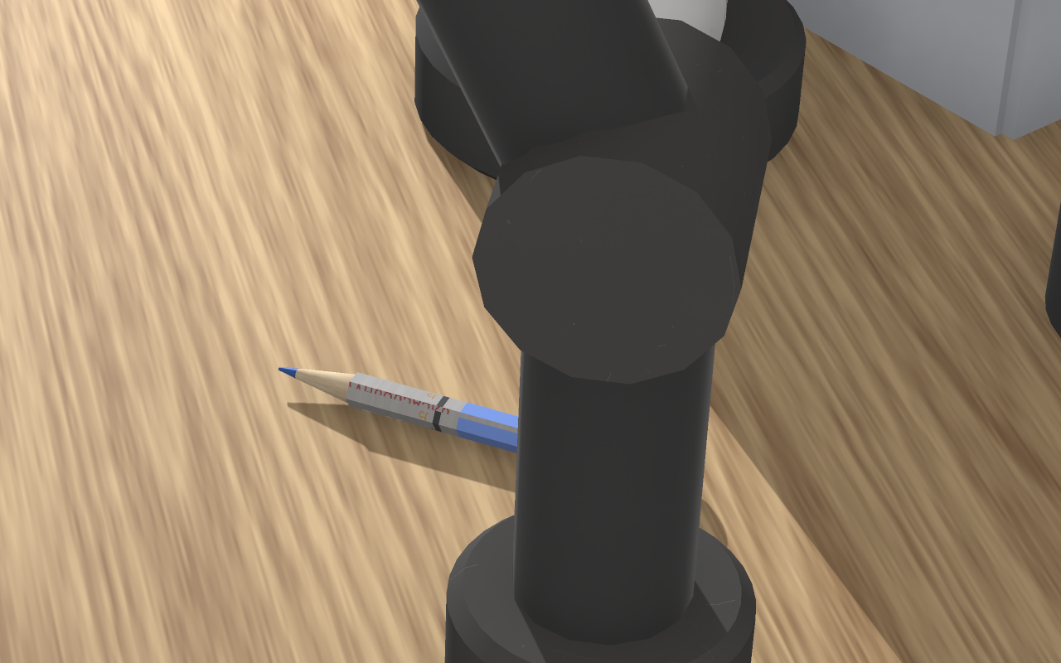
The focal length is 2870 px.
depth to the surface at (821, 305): 35.2 in.
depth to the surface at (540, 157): 24.6 in.
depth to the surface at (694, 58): 25.9 in.
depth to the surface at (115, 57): 39.6 in.
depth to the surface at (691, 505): 27.4 in.
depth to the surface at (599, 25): 24.3 in.
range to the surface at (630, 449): 26.5 in.
